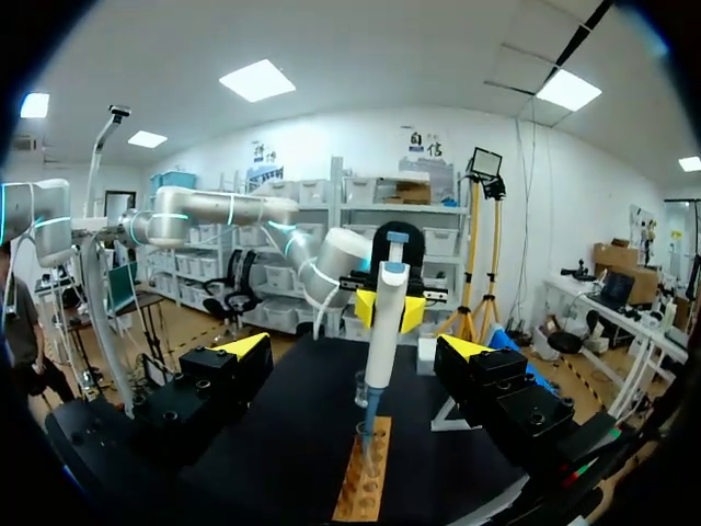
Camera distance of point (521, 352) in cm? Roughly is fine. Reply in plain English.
Along the camera's viewing axis, point (521, 352) is 182 centimeters out.
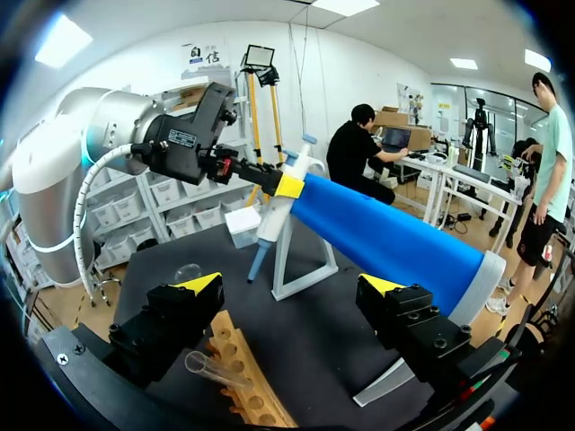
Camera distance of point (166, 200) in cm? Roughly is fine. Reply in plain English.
Along the camera's viewing axis, point (166, 200) is 155 centimeters out.
